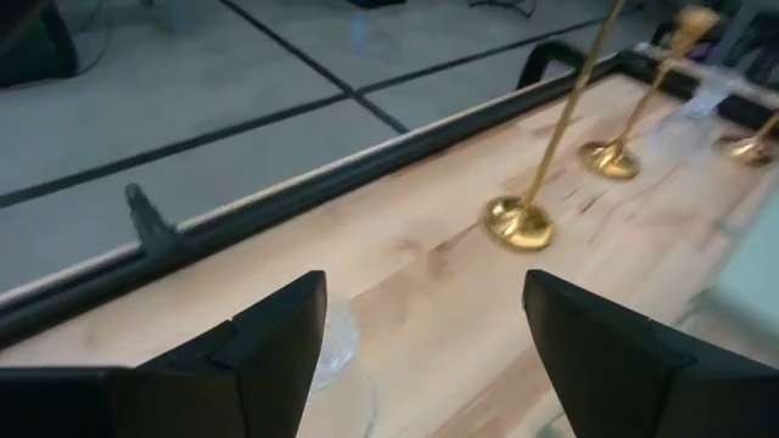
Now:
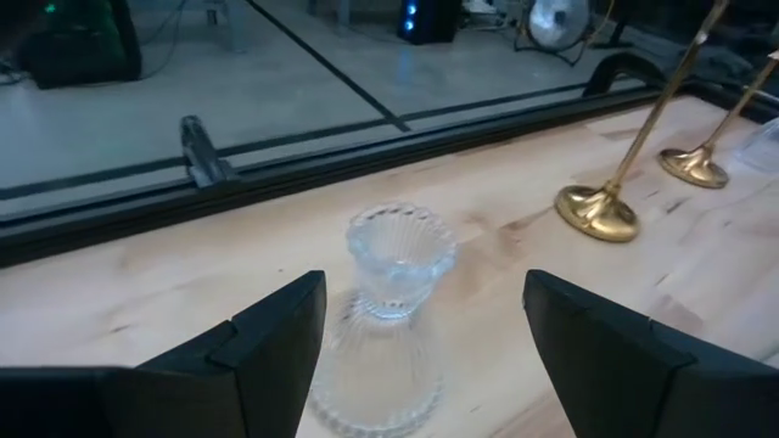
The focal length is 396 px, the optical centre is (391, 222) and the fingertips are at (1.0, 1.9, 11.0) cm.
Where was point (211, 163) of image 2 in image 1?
[157, 229]
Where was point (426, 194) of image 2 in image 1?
[363, 223]
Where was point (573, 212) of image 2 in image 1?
[495, 226]
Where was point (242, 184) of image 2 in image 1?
[192, 244]
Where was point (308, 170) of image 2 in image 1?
[250, 221]
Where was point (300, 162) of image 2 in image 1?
[241, 214]
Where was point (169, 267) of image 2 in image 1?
[131, 337]
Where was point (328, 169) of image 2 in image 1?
[268, 216]
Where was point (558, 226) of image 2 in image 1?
[481, 242]
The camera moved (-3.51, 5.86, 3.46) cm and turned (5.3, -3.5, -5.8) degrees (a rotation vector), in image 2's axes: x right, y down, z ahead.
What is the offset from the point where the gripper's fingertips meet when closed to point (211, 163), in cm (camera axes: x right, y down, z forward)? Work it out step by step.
Match in image 1: (157, 229)
Lens distortion: small
With the camera's turn undone = (157, 229) rotated by (-5.3, 3.5, 5.8) degrees = (186, 243)
Shift in y = 243 - 163 = 80 px
Pixels from centre = 243 - 222 = 21 px
Depth = (focal length × move down - pixels from centre × move ahead) / shift = (396 × 5.86 - 21 × 3.46) / 80 = (2320.56 - 72.66) / 80 = 2247.9 / 80 = 28.1 cm
Right of the camera = (x - centre x) × depth / focal length = (211 - 391) × 28.1 / 396 = -12.8 cm
Down from the camera = (y - centre y) × depth / focal length = (163 - 222) × 28.1 / 396 = -4.2 cm
Offset = (right, down, depth) - fingertips = (-12.8, -4.2, 28.1) - (1.0, 1.9, 11.0) = (-13.8, -6.1, 17.1) cm
If I closed now, would that point be between the fingertips? no
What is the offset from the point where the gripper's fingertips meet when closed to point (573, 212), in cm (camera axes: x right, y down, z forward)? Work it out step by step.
Match in image 1: (495, 226)
Lens distortion: small
With the camera's turn undone = (495, 226) rotated by (-5.3, 3.5, 5.8) degrees = (519, 275)
Shift in y = 275 - 212 = 63 px
Pixels from centre = 275 - 222 = 53 px
Depth = (focal length × move down - pixels from centre × move ahead) / shift = (396 × 5.86 - 53 × 3.46) / 63 = (2320.56 - 183.38) / 63 = 2137.18 / 63 = 33.9 cm
Right of the camera ≈ 15.8 cm
Down from the camera ≈ -0.9 cm
Offset = (right, down, depth) - fingertips = (15.8, -0.9, 33.9) - (1.0, 1.9, 11.0) = (14.8, -2.8, 22.9) cm
If I closed now, would that point be between the fingertips? no
